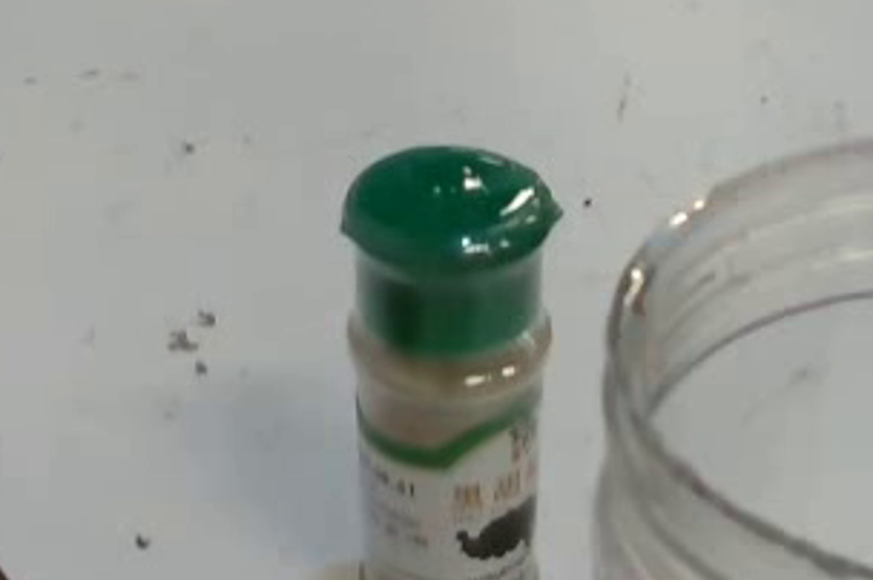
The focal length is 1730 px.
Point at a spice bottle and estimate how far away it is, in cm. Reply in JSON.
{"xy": [449, 228], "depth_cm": 29.1}
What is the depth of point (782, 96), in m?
0.532
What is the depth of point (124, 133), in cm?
51.0
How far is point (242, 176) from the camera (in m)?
0.494
